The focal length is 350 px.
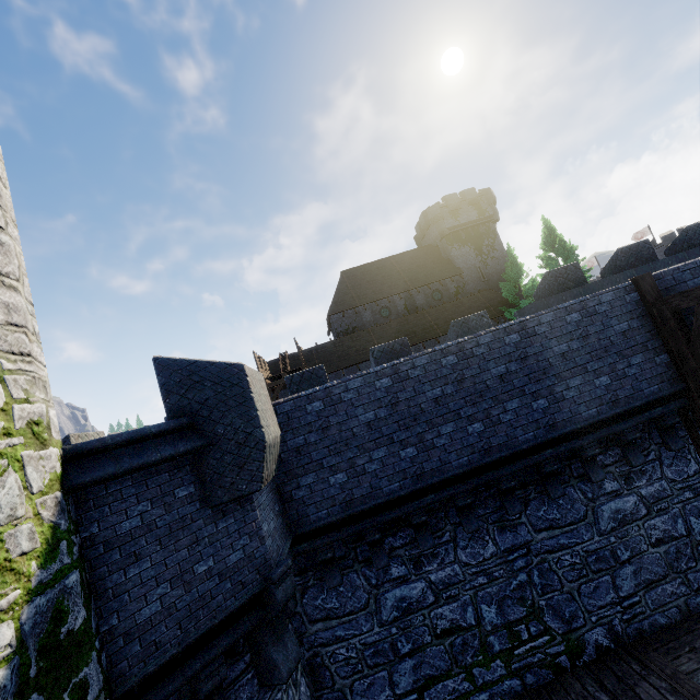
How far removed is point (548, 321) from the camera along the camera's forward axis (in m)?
7.77

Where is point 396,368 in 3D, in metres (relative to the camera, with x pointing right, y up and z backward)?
(0.99, -0.38, -7.43)

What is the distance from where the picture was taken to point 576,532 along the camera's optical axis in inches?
295

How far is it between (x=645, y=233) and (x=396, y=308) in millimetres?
47791

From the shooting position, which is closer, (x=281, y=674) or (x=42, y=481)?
(x=42, y=481)

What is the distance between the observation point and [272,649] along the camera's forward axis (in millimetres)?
4922

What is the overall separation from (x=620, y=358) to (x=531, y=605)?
5564 mm

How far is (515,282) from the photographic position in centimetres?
3173

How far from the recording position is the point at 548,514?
7531 millimetres

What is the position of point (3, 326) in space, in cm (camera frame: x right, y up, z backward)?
(-344, 23, -347)

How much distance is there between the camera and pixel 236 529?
16.2 feet

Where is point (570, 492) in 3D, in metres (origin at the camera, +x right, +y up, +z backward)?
(4.81, -3.11, -7.63)

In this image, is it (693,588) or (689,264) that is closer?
(693,588)

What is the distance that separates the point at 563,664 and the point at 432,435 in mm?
5249

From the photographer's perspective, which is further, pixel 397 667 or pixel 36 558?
pixel 397 667

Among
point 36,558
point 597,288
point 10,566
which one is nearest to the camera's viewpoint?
point 10,566

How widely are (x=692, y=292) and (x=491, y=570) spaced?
6878mm

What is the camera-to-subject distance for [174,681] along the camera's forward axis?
13.1 ft

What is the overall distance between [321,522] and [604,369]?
6825mm

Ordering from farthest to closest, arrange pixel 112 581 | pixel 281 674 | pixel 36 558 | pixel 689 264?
pixel 689 264, pixel 281 674, pixel 112 581, pixel 36 558

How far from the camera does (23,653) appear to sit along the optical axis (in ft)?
8.82

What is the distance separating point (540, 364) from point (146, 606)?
7.83m

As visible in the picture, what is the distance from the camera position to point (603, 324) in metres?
7.82
